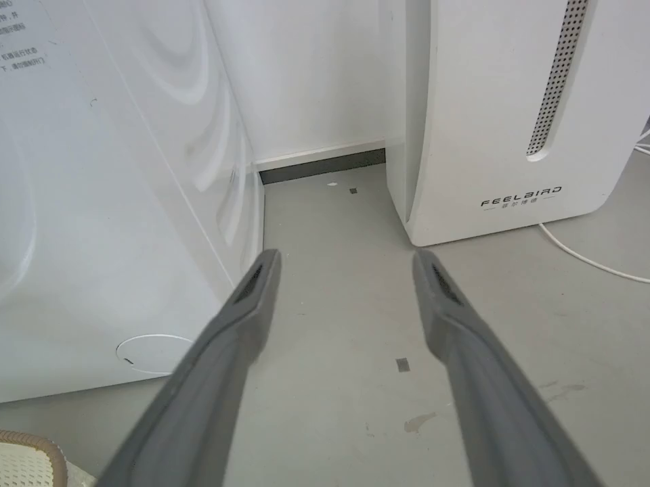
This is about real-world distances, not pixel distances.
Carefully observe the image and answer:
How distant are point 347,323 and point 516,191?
36.4 centimetres

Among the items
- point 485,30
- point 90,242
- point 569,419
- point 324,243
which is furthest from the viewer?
point 324,243

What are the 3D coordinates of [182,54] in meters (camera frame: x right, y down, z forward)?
(-0.188, -0.250, 0.441)

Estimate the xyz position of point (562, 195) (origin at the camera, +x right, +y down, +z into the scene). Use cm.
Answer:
(42.2, -8.5, 56.7)

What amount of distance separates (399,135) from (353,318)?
0.317 metres

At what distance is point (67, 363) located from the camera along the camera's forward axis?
0.457 m

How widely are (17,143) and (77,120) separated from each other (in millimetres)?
53

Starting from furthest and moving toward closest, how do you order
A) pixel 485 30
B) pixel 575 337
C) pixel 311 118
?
pixel 311 118 > pixel 575 337 > pixel 485 30

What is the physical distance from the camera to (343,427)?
0.450 meters

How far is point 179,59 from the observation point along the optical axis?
42.6 cm

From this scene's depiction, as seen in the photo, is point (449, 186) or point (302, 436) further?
point (449, 186)

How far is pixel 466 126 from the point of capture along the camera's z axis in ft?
1.474

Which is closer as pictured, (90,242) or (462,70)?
(90,242)

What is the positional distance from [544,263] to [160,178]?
0.613m

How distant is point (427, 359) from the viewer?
1.623ft

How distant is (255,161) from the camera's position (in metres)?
0.862

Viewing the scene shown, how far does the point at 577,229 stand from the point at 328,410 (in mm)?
566

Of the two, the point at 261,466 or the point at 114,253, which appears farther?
the point at 261,466

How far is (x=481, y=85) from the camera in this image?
408 millimetres

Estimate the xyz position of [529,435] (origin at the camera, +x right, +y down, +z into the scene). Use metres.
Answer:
(0.037, 0.034, 0.057)

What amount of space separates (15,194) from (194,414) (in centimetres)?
34.8

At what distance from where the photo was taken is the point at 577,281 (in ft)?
1.776

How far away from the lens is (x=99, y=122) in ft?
0.801
